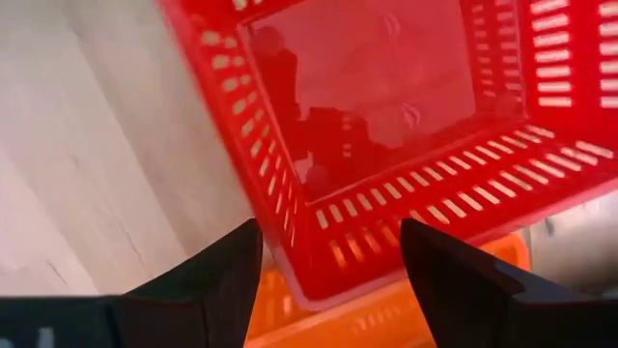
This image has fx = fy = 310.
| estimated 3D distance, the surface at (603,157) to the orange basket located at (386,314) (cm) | 12.4 |
